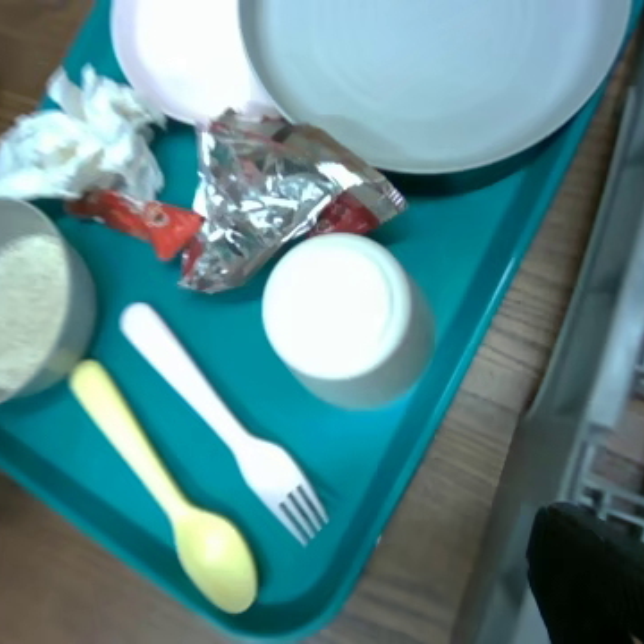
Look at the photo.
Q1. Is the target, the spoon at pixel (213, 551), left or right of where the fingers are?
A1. Left!

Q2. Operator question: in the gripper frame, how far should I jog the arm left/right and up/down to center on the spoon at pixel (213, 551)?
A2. Go 23 millimeters to the left and 155 millimeters down.

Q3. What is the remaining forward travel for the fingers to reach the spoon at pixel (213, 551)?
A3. Roughly 144 millimeters ahead of the tips.

